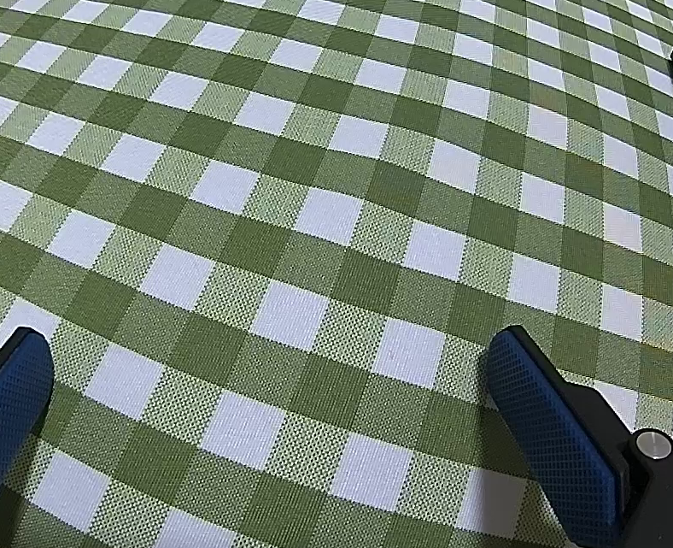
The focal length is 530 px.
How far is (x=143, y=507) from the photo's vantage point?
0.099 meters

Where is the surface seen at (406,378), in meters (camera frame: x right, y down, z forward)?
(0.016, 0.024, 0.119)

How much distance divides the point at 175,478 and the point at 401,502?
0.157 feet

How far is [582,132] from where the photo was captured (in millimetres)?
161

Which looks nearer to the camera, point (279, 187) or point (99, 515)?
point (99, 515)

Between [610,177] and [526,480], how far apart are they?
9.9 centimetres

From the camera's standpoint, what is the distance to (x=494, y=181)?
5.80 inches

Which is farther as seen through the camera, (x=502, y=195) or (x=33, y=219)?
(x=502, y=195)

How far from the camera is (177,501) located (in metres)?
0.100

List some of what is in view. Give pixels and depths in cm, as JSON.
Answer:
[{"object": "bench", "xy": [236, 114], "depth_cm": 14.8}]

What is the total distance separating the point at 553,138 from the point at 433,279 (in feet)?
0.231

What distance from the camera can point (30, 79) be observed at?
14.7cm

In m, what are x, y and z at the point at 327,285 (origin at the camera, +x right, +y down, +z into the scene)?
(-0.002, 0.003, 0.127)

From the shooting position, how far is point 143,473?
102 millimetres

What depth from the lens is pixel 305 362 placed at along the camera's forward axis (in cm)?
11.8

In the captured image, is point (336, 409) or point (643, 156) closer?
point (336, 409)

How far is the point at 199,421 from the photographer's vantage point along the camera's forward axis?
109mm

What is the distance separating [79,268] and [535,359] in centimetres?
10.8
